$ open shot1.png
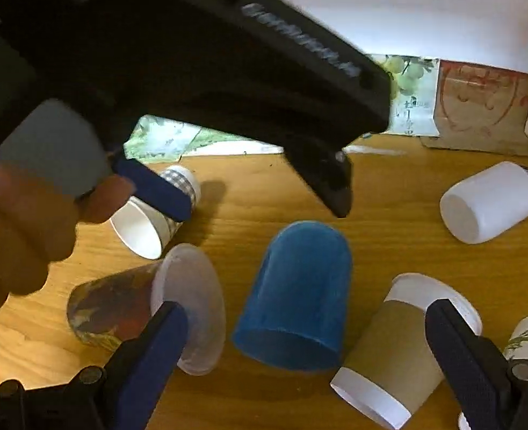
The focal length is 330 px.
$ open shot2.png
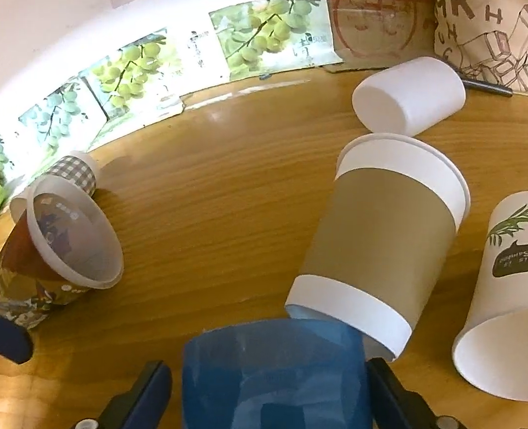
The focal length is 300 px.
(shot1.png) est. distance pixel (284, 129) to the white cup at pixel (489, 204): 9.2 in
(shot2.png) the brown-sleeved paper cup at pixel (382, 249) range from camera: 4.0 in
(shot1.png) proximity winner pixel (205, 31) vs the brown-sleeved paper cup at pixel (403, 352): Pixel (205, 31)
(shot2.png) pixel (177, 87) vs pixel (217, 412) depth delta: 13.8 in
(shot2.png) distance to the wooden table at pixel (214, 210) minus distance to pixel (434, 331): 3.6 in
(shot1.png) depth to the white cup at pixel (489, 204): 9.4 in
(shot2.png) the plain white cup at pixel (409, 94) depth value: 7.7 in
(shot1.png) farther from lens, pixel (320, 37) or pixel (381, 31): Pixel (381, 31)
